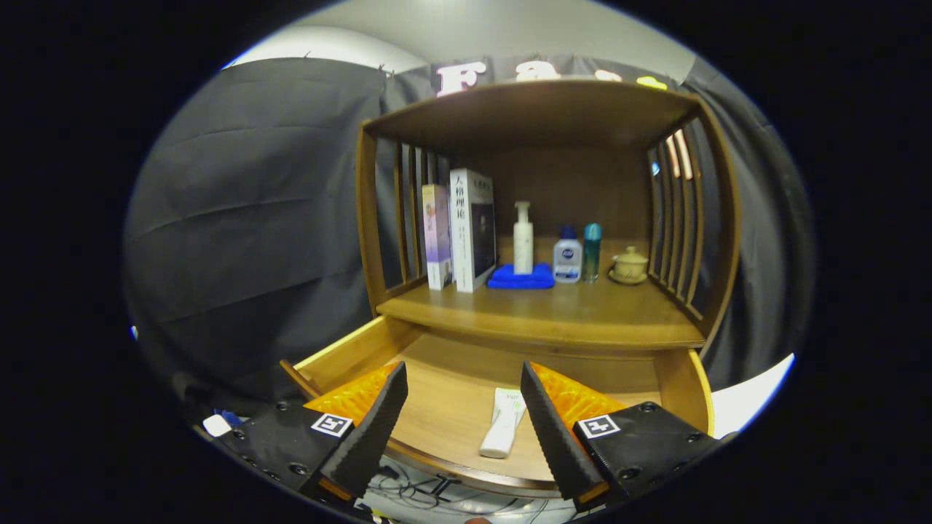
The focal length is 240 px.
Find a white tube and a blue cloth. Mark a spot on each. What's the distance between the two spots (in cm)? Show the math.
White tube: at (510, 401), depth ≈ 29.7 cm
Blue cloth: at (506, 281), depth ≈ 49.9 cm
Difference in the image plane ≈ 19.5 cm
Depth difference = 49.9 − 29.7 = 20.2 cm
Total distance = √(difference in the image plane² + depth difference²) = √(19.5² + 20.2²) = 28.1 cm
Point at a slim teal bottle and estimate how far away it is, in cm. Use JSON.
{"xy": [593, 231], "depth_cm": 46.0}
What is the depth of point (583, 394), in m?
0.092
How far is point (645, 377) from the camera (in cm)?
28.7
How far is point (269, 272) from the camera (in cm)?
65.6
